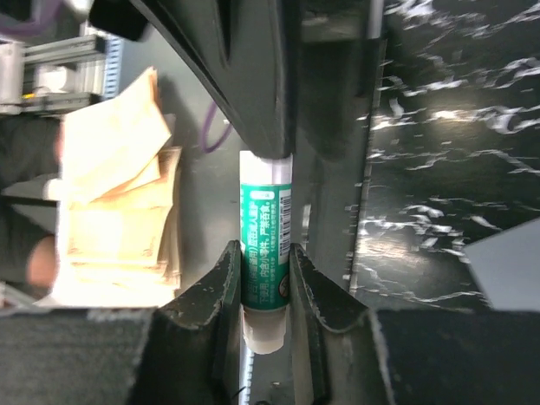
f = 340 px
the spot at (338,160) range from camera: 42.3 centimeters.
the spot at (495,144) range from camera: 34.7 centimeters.
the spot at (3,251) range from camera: 74.9 centimeters.
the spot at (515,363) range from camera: 3.1 centimeters.
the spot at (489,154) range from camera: 34.9 centimeters.
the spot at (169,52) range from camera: 56.8 centimeters.
